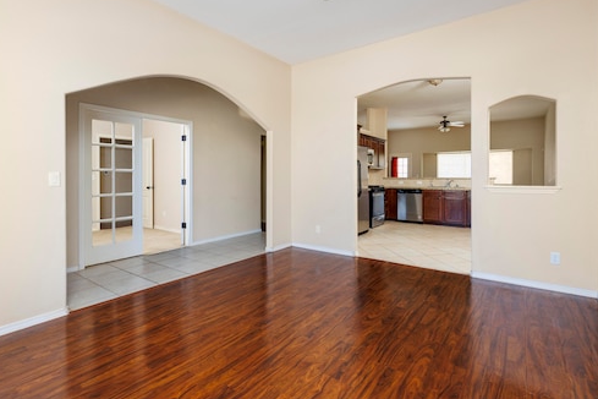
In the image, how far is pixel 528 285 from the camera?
141 inches

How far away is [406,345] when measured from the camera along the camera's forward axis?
2336 millimetres

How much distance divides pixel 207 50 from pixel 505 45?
3.47 meters

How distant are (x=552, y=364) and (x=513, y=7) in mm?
3472

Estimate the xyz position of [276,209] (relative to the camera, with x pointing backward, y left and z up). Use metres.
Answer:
(-4.93, 0.39, -0.15)

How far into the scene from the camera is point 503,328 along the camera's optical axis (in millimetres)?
2638

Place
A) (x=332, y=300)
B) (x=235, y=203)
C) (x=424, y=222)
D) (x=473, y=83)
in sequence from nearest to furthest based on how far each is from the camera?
1. (x=332, y=300)
2. (x=473, y=83)
3. (x=235, y=203)
4. (x=424, y=222)

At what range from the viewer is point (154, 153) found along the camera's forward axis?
604 cm

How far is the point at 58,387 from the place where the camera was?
68.4 inches

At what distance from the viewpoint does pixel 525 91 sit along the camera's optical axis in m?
3.43

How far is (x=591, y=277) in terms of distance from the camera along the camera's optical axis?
3.31 m

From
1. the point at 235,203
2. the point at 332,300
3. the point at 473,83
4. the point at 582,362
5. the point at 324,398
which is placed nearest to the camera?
the point at 324,398

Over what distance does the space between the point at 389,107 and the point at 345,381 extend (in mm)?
6678

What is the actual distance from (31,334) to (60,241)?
0.72 m

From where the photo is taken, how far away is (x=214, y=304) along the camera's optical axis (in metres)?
2.93

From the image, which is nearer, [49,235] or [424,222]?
[49,235]

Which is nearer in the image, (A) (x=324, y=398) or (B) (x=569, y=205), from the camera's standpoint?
(A) (x=324, y=398)

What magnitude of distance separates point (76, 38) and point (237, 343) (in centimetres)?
290

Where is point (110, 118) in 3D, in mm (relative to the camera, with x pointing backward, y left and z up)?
(-3972, 2649, 1145)

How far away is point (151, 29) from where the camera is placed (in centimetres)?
298

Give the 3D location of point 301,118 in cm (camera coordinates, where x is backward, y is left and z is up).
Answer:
(-507, -1, 140)

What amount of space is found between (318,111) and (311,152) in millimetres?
666
